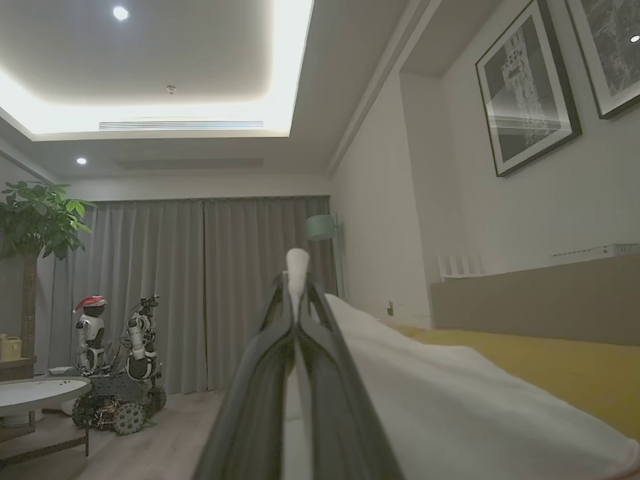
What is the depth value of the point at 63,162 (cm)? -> 305.9 cm
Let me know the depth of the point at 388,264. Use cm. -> 225.4 cm
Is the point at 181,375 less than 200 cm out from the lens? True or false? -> false
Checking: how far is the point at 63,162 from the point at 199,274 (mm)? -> 1759 mm
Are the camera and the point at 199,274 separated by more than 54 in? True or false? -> true
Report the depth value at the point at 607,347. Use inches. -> 28.5 in
